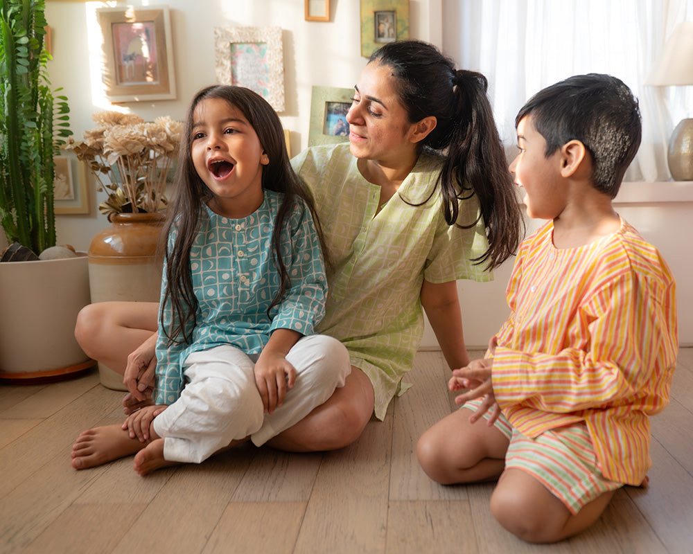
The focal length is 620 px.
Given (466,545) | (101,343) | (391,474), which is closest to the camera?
(466,545)

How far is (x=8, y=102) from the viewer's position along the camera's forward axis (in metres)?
1.78

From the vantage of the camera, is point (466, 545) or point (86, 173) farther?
point (86, 173)

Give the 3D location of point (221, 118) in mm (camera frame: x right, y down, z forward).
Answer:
(-270, -343, 1335)

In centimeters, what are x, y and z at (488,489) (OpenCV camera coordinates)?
(25, 38, 111)

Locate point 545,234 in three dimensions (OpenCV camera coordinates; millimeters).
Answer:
(383, -82, 1193)

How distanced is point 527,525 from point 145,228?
1.24 metres

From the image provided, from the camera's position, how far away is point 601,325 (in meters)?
0.97

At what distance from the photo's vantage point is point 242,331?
1.33 m

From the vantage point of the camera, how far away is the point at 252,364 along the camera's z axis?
4.10 feet

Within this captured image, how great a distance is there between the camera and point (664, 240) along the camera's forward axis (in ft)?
6.85

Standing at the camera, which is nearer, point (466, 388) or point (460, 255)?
point (466, 388)

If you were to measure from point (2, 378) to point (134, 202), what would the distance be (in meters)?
0.66

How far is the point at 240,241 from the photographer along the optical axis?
4.43 feet

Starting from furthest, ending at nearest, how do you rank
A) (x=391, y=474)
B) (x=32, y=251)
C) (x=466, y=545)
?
(x=32, y=251), (x=391, y=474), (x=466, y=545)

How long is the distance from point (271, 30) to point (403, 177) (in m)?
0.81

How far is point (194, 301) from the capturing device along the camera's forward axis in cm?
136

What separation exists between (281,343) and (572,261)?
1.92ft

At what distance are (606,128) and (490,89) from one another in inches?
41.6

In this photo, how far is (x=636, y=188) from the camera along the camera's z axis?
204 centimetres

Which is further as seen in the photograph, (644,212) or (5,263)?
(644,212)

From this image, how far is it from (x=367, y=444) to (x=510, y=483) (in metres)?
0.42

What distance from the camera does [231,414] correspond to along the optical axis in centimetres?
115
